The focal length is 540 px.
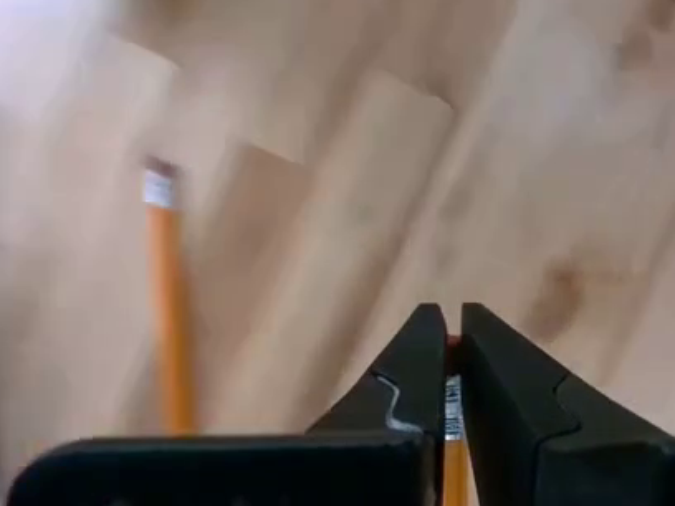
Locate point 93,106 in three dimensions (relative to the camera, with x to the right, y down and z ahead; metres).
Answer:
(-0.109, -0.066, 0.257)

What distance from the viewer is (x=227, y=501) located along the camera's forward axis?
0.037m

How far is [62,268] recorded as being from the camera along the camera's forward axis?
0.266m

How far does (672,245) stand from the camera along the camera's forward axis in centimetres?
18.9

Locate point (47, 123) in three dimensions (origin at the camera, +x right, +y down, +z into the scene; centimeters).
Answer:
(-13.2, -6.0, 26.4)

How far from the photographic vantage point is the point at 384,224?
22.1 cm

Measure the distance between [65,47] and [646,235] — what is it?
0.871 feet

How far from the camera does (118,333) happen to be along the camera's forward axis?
0.260m

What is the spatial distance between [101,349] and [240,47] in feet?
0.494

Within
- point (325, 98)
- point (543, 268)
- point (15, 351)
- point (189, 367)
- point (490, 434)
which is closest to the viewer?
point (490, 434)

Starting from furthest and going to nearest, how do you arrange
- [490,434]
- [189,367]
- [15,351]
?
[15,351] → [189,367] → [490,434]

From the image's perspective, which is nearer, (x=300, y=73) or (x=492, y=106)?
(x=492, y=106)

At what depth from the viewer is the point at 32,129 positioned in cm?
26.7

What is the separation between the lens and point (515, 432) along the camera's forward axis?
0.064 m

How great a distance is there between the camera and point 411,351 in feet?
0.265

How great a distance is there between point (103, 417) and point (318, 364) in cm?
10.8

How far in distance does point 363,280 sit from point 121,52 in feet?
0.490

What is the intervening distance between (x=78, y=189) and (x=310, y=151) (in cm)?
11.1

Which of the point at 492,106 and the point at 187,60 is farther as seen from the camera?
the point at 187,60

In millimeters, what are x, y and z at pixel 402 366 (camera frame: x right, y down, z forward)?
(9, 16, 76)

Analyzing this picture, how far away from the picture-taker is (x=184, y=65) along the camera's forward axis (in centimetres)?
24.3

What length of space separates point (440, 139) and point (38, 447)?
236mm

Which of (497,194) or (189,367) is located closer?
(497,194)
